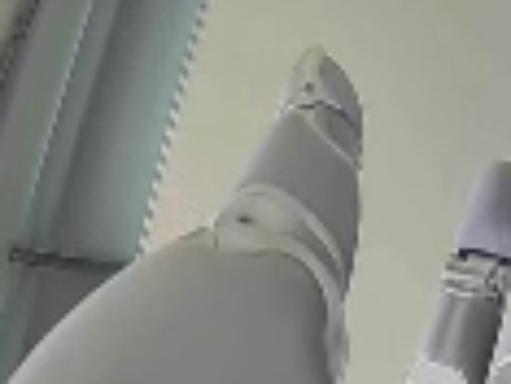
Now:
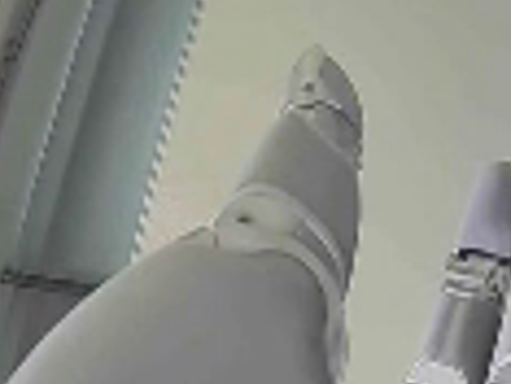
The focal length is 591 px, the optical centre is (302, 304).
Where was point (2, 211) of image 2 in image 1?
[10, 189]
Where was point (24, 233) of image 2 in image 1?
[32, 211]
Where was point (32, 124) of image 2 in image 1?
[41, 102]
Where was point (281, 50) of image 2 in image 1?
[288, 38]
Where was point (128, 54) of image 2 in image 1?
[137, 33]
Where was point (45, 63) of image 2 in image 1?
[54, 41]
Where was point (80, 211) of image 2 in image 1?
[89, 189]
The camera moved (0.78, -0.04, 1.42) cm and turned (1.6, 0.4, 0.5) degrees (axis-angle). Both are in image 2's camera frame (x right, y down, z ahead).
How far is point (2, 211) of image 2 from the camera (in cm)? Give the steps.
Match in image 1: (10, 189)
Lens distortion: too large to triangulate
Depth ~ 189.3 cm
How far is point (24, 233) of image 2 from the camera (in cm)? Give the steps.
Match in image 1: (32, 211)
Lens distortion: too large to triangulate
Depth ~ 198.2 cm
